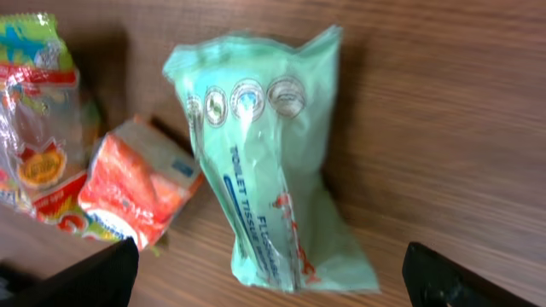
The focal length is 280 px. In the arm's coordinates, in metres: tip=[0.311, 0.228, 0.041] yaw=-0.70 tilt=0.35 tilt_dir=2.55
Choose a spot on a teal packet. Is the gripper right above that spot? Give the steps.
Teal packet: pixel (257, 85)
Where the gripper would land: (282, 229)
Gap right in the image ≈ -0.013 m
Gap up in the image ≈ 0.052 m
Image right, in the arm's axes = (cos(yaw), sin(yaw)) = (cos(-0.70), sin(-0.70)) = (0.765, -0.644)
Image up, in the arm's axes = (-sin(yaw), cos(yaw)) = (0.644, 0.765)
Move = gap right * image right + gap up * image up = -0.013 * (0.765, -0.644) + 0.052 * (0.644, 0.765) = (0.024, 0.048) m
New position = tip + move = (0.311, 0.228) + (0.024, 0.048) = (0.335, 0.276) m
Distance to move = sqrt(0.024^2 + 0.048^2) = 0.054 m
Lined up (within 0.02 m)? 0.054 >= 0.02, so no
